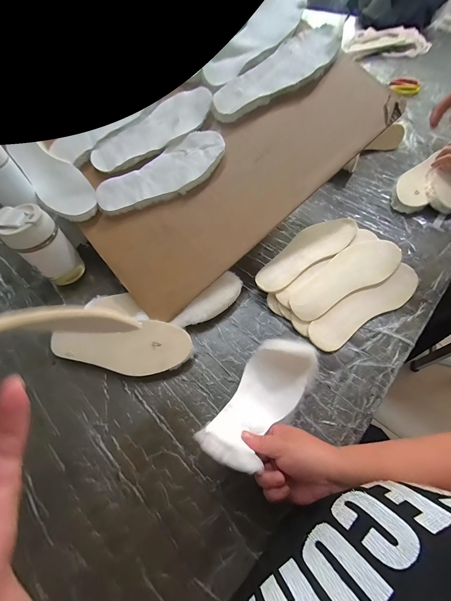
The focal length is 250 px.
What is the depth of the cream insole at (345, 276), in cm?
48.0
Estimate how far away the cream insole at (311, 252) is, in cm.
51.0
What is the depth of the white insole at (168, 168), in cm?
46.7
